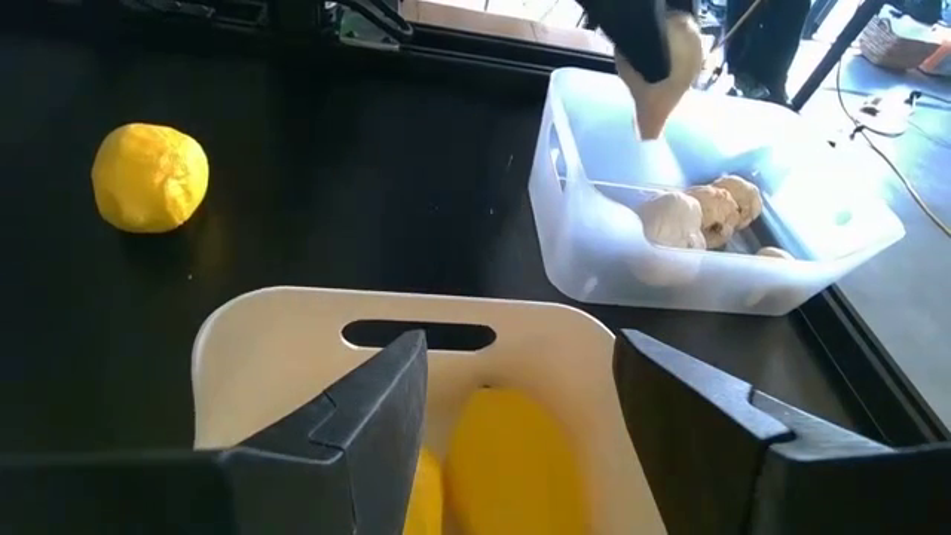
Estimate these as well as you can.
tool tip to the lemon basket seen at (283,349) = 0.105 m
